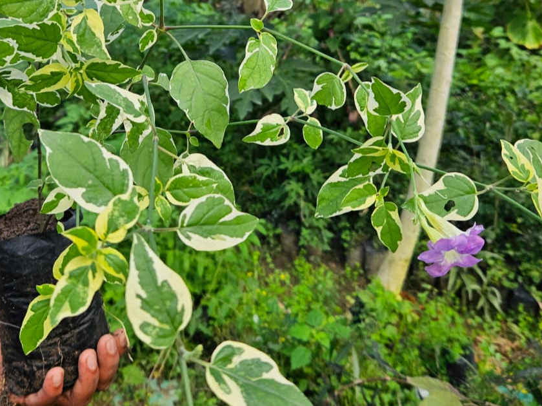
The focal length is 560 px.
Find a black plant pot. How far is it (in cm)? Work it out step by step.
Pixel: (17, 296)
Opposite edges: (11, 209), (65, 387)
Span in pixels = √((65 − 11)² + (387 − 209)²) = 186 px
True span ≈ 15.2 cm
Distance from the camera = focal length × true span ÷ span in pixels = 560 × 15.2 ÷ 186 = 45.8 cm
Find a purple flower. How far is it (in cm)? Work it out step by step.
Pixel: (453, 251)
Opposite edges: (424, 267), (481, 237)
Span in pixels = √((481 − 424)² + (267 − 237)²) = 64 px
True span ≈ 3.8 cm
Distance from the camera = focal length × true span ÷ span in pixels = 560 × 3.8 ÷ 64 = 33.2 cm
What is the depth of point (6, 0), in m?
0.296
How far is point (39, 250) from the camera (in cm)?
43.4
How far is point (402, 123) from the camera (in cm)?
35.1
